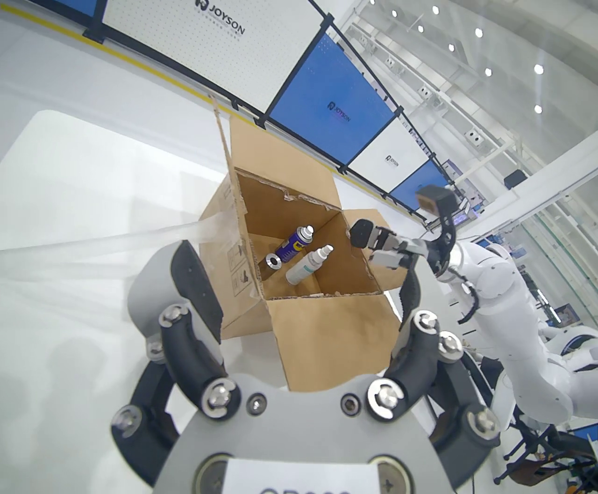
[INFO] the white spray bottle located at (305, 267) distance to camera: 18.9 inches.
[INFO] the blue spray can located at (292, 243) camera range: 19.9 inches.
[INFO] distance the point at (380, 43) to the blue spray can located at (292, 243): 271.6 inches.
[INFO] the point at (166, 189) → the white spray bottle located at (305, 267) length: 13.2 inches.
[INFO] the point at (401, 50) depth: 204.0 inches.
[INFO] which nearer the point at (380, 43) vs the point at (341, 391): The point at (341, 391).
